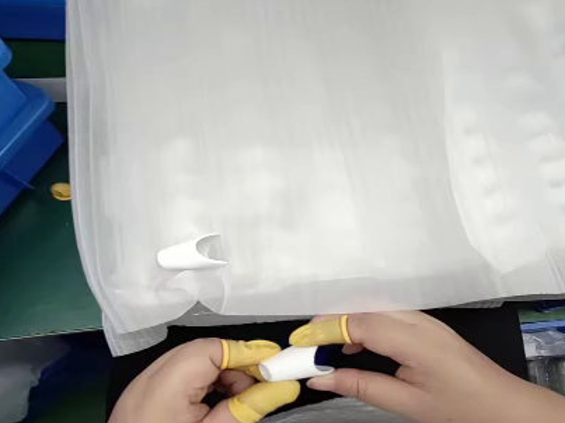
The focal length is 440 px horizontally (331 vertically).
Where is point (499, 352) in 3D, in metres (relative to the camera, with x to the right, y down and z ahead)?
(0.212, 0.182, 0.389)

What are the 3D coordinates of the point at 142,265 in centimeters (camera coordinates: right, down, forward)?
(-7.9, 4.3, 25.5)

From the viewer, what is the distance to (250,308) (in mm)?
237

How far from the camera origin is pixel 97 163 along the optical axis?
0.279m

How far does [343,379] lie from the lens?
0.226 meters

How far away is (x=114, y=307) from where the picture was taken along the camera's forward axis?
0.243 metres

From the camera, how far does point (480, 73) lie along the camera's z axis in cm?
35.5

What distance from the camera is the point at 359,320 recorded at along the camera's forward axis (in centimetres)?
21.8

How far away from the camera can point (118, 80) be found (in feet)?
1.039

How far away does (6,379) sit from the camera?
0.684 meters

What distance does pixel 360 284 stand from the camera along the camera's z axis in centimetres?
24.8

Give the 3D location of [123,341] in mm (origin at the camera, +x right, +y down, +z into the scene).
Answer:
(-102, 113, 280)
